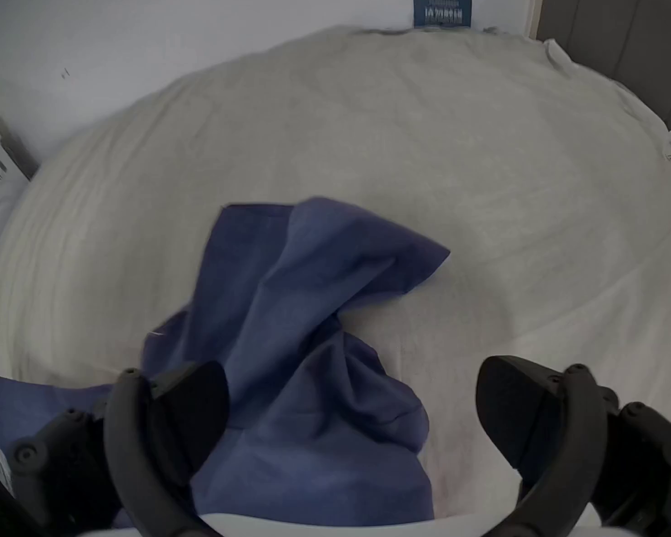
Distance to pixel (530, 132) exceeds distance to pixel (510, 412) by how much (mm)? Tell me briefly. Depth difference is 92 mm.
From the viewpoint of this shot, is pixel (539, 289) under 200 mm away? Yes
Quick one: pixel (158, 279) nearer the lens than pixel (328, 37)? Yes
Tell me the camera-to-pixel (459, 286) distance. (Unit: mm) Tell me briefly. Maybe 131 mm.
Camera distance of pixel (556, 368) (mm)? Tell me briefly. Looks like 97 mm.
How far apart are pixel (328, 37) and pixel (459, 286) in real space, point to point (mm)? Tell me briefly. It's about 625 mm.
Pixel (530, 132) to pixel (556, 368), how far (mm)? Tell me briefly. Estimated: 208 mm.
